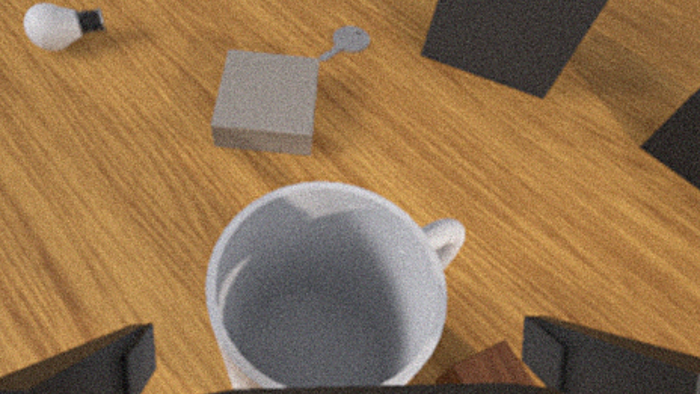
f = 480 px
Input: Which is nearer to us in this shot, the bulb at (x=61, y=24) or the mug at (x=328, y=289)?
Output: The mug
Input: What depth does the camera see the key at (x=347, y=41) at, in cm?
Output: 37.8 cm
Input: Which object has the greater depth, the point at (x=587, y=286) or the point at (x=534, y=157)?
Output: The point at (x=534, y=157)
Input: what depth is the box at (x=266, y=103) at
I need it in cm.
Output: 30.7 cm
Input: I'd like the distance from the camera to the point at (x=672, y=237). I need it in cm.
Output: 31.8 cm
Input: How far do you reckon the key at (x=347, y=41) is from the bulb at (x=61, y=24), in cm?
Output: 20.2 cm
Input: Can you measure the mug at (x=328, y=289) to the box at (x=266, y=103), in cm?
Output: 12.8 cm
